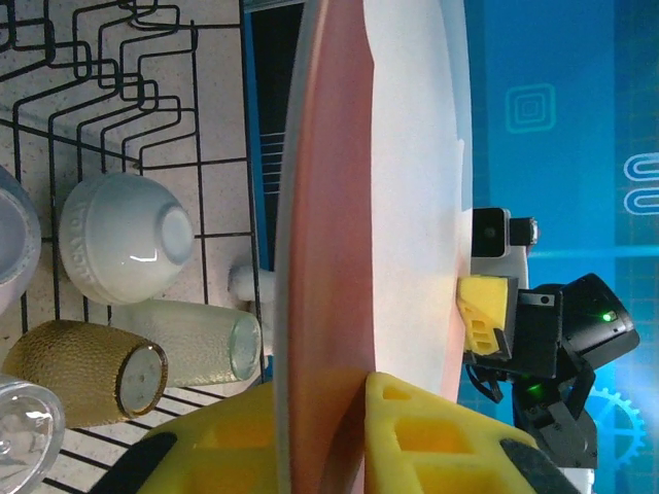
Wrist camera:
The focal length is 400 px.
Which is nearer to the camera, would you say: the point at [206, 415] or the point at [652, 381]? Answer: Closer: the point at [206, 415]
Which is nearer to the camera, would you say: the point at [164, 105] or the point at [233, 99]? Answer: Closer: the point at [164, 105]
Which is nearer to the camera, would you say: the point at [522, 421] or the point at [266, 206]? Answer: Closer: the point at [522, 421]
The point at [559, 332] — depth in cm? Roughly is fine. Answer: Maybe 27 cm.
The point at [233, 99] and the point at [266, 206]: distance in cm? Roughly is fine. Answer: About 21 cm, straight-line.
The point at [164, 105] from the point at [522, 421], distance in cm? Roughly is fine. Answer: Roughly 50 cm.
